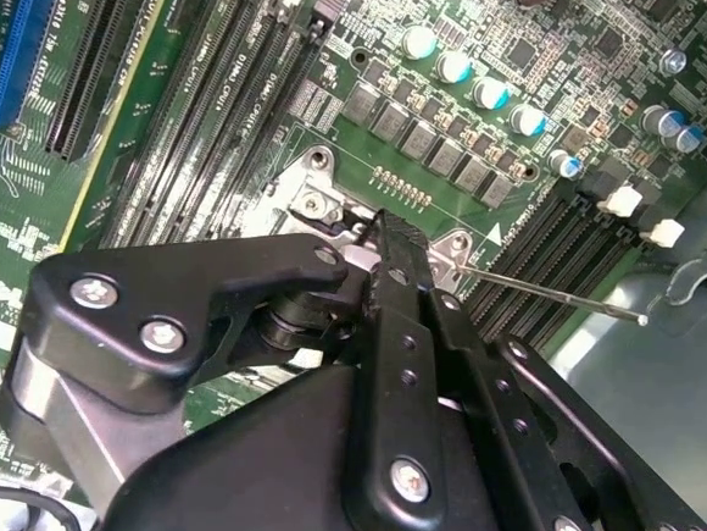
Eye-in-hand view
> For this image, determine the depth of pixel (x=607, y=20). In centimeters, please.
14.1 centimeters
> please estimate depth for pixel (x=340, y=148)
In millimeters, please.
154 millimeters
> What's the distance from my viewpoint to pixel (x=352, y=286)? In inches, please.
4.8 inches
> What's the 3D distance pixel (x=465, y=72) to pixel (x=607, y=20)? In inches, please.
1.8 inches
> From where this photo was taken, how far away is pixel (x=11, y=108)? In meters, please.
0.141 meters
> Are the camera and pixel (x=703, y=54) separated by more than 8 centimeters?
Yes
